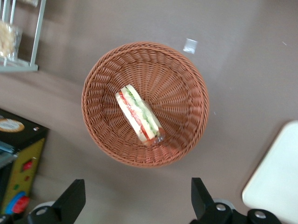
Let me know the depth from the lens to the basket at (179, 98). 447mm
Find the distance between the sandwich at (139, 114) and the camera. 379mm
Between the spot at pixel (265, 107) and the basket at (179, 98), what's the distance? 219mm
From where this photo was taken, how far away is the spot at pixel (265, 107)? 453mm
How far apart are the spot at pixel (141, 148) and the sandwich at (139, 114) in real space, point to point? 135mm
